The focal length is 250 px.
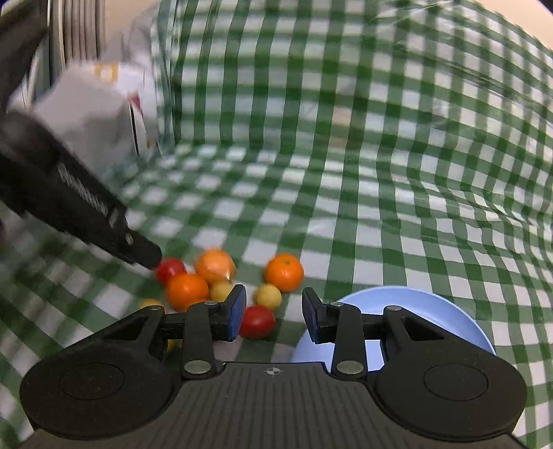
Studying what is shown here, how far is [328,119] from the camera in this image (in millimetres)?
427

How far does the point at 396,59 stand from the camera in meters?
0.343

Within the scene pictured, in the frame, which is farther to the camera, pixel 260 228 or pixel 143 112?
pixel 143 112

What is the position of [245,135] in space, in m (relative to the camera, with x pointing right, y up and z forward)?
(-0.054, 0.181, 0.468)

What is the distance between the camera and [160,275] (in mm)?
220

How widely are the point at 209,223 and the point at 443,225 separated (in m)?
0.313

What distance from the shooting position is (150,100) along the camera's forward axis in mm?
404

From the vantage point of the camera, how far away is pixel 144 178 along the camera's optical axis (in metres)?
0.382

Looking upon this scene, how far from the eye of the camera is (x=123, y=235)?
0.165 metres

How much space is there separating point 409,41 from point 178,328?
20.53 inches

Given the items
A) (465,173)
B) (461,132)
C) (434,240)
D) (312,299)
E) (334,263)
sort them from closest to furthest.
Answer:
(312,299), (334,263), (434,240), (461,132), (465,173)

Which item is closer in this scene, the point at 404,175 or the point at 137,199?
the point at 137,199

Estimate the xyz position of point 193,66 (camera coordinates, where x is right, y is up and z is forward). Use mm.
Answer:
(-157, 323, 415)

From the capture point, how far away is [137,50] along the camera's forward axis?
1.303 ft

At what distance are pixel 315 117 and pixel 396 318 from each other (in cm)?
42.2

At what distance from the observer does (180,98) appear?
0.449 metres

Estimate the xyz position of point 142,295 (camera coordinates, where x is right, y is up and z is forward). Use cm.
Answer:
(-12.3, -6.1, 21.5)

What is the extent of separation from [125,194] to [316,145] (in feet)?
1.107

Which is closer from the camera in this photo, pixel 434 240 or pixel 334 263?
pixel 334 263

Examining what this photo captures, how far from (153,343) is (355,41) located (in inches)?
19.14

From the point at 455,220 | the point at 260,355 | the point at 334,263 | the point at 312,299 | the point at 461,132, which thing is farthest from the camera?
the point at 461,132

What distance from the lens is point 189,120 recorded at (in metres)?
0.470

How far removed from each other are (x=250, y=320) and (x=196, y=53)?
487mm
